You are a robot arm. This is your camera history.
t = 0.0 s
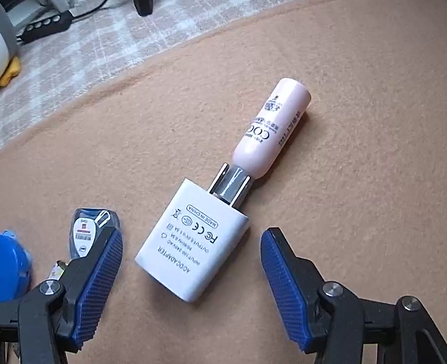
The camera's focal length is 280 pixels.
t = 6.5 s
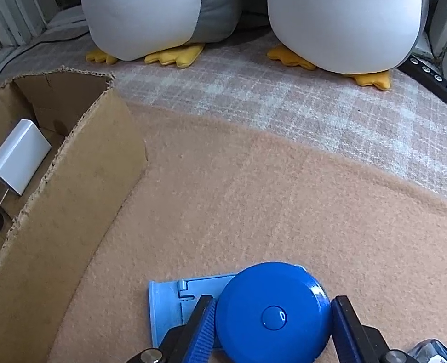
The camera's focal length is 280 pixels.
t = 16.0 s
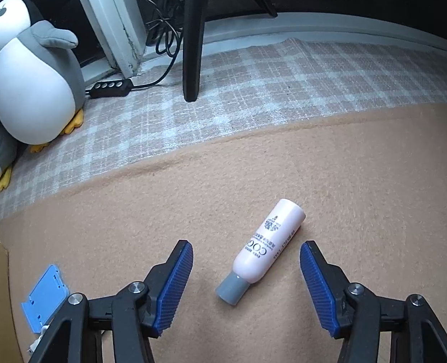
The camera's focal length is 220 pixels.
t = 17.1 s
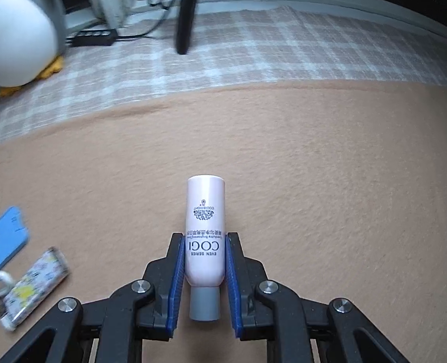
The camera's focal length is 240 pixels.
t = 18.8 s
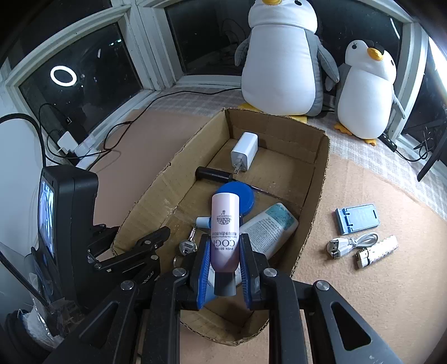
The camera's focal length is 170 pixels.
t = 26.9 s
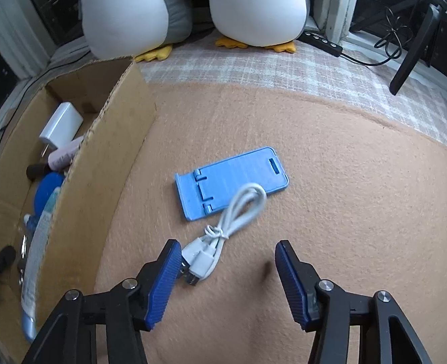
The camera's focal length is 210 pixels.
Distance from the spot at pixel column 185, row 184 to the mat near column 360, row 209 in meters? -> roughly 0.136 meters
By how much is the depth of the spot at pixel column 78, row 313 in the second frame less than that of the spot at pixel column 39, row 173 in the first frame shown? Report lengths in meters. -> 0.037 meters
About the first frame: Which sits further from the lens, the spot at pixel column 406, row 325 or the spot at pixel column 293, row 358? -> the spot at pixel column 293, row 358
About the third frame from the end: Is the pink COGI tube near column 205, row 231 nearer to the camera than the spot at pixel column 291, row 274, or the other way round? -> the pink COGI tube near column 205, row 231
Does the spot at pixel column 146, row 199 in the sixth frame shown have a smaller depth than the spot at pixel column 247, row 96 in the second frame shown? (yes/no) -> yes
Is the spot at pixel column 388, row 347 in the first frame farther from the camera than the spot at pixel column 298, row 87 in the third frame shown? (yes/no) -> no
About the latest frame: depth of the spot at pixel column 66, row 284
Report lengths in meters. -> roughly 0.090 meters
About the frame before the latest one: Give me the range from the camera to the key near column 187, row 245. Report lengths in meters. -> roughly 0.194 meters
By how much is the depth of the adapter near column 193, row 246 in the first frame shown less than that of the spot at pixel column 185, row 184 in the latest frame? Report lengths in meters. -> 0.030 meters
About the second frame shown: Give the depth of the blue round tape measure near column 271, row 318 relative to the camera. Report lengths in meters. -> roughly 0.103 meters
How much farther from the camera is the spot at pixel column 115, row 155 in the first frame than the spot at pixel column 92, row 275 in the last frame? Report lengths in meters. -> 0.045 meters
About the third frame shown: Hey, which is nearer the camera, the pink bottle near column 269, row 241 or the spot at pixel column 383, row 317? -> the spot at pixel column 383, row 317
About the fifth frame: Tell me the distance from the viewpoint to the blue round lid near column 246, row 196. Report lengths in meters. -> roughly 0.215 meters
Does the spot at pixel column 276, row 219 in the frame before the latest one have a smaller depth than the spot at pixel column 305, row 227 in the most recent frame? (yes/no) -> no
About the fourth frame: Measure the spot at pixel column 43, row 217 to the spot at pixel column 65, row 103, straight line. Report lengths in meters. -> roughly 0.115 meters
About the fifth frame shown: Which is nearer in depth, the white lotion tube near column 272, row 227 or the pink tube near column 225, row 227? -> the pink tube
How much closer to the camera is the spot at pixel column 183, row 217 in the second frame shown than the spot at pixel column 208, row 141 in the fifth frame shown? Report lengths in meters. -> 0.092 meters
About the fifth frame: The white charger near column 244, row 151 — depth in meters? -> roughly 0.220 meters
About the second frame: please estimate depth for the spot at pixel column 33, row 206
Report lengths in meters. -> roughly 0.098 meters
